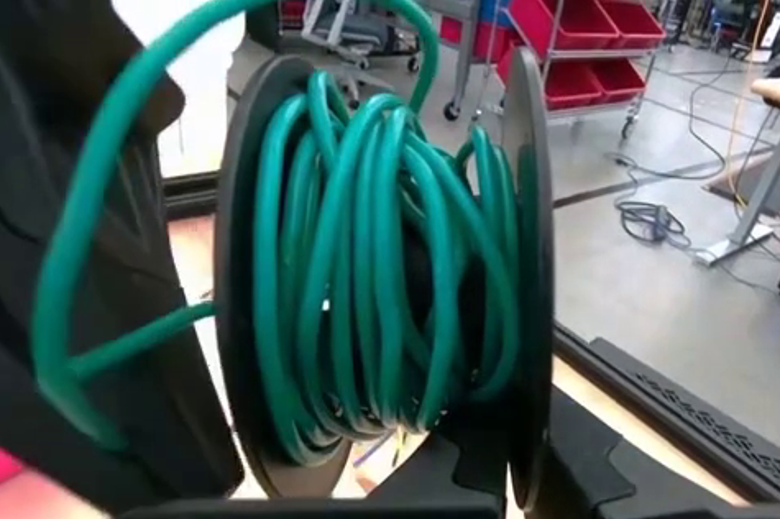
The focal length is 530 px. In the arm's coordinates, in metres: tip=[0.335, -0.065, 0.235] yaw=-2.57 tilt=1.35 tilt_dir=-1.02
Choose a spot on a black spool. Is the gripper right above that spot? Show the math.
Black spool: pixel (532, 245)
Where the gripper would land: (511, 387)
Offset right in the image ≈ -0.004 m
Offset up in the image ≈ -0.009 m, after correcting for the viewing angle (in raw pixels, the point is above the landing spot)
Image right, in the arm's axes = (cos(yaw), sin(yaw)) = (cos(-2.57), sin(-2.57)) = (-0.841, -0.541)
Image up, in the arm's axes = (-sin(yaw), cos(yaw)) = (0.541, -0.841)
Move = offset right · image right + offset up · image up = -0.004 · (-0.841, -0.541) + (-0.009) · (0.541, -0.841) = (-0.002, 0.010) m
Goal = tip + move = (0.335, -0.065) + (-0.002, 0.010) = (0.333, -0.055) m
Distance to move = √((-0.002)² + 0.010²) = 0.010 m
Lined up (within 0.02 m)? 0.010 < 0.02, so yes
